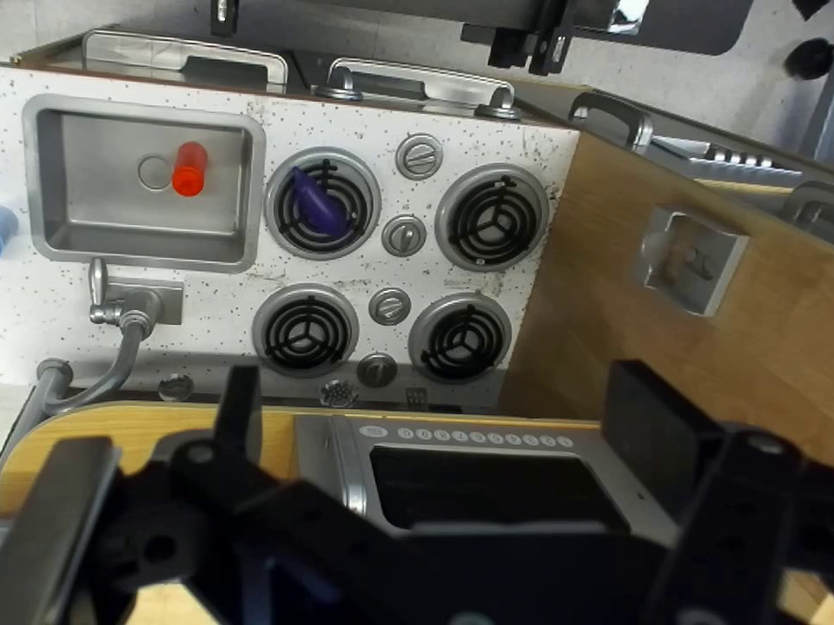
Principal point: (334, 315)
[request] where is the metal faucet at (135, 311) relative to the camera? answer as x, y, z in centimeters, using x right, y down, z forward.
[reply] (-21.1, -0.2, 69.2)
